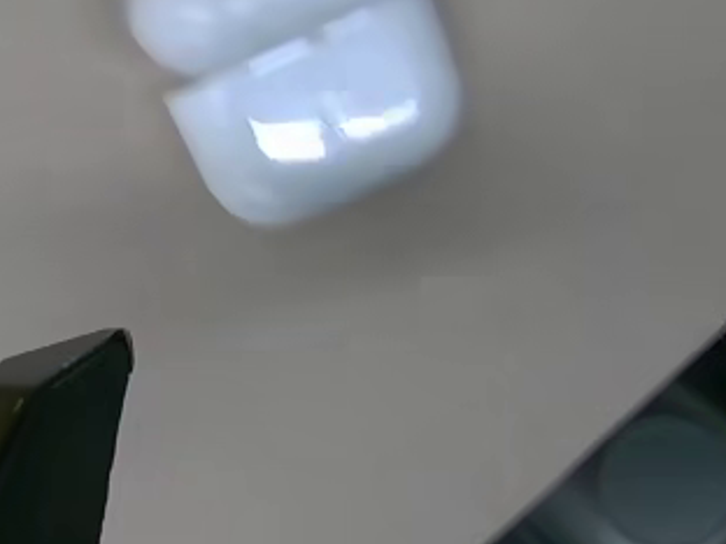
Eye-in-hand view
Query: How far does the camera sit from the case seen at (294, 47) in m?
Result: Measured from the camera, the case seen at (294, 47) is 0.153 metres away.
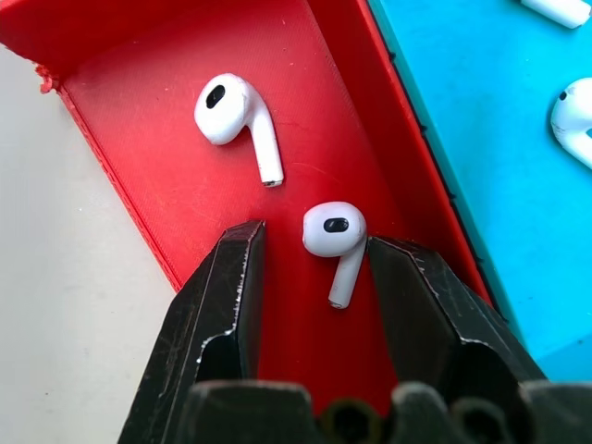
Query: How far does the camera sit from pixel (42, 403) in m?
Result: Measured from the camera, pixel (42, 403) is 0.111 metres away.
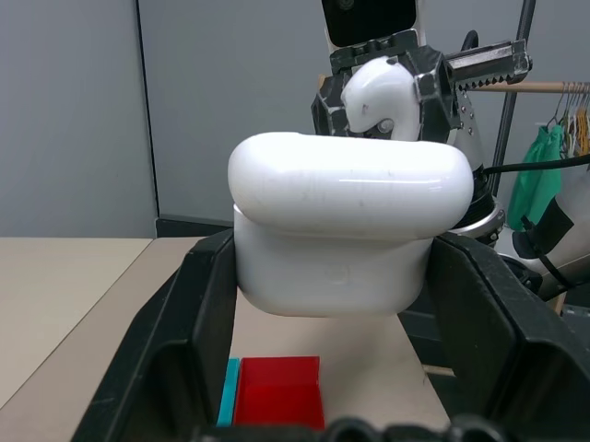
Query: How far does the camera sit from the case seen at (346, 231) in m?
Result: Measured from the camera, the case seen at (346, 231) is 0.077 metres away.
